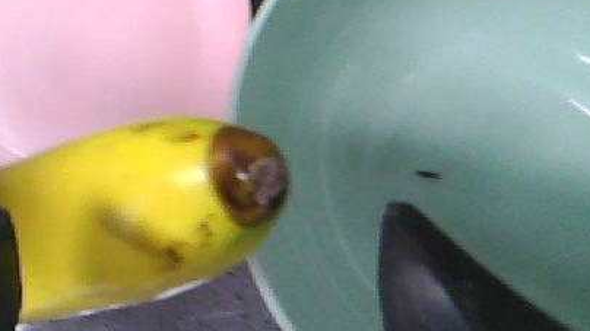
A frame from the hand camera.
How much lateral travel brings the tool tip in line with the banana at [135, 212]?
Left by 11 millimeters.
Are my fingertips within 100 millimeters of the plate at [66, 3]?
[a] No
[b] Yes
a
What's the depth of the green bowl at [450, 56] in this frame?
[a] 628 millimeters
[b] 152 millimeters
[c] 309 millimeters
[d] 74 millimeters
c
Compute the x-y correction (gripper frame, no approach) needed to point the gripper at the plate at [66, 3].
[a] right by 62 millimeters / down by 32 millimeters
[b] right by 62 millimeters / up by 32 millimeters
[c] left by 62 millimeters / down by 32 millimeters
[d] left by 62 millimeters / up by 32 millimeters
c
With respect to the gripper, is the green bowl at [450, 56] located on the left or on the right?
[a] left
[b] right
b
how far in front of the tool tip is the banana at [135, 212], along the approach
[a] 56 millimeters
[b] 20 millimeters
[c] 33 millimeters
b
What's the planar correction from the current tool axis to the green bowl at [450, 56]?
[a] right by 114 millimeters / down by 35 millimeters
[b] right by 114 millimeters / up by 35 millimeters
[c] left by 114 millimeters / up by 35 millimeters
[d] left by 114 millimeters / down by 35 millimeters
a
